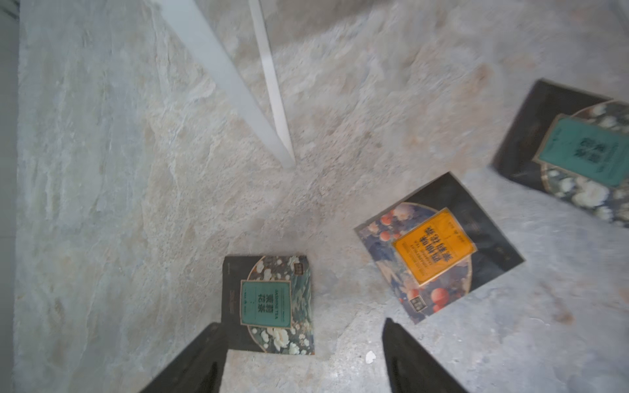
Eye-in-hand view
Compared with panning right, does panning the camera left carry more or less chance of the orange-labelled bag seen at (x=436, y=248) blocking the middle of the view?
Less
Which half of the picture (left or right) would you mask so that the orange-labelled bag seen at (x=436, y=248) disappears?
Right
